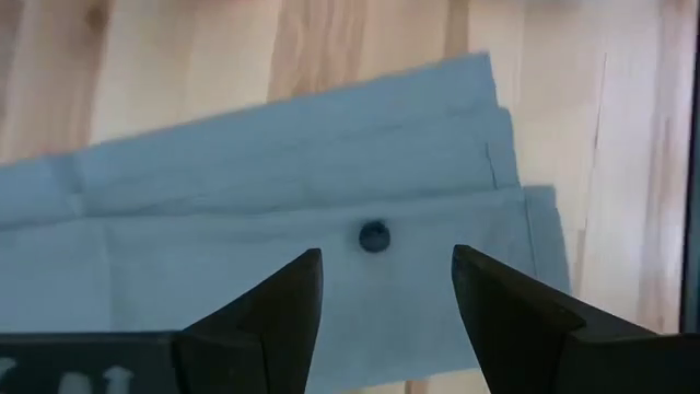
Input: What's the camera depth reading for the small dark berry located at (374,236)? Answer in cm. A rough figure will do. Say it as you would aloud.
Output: Seventeen centimetres
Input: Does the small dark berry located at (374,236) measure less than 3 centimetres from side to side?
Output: Yep
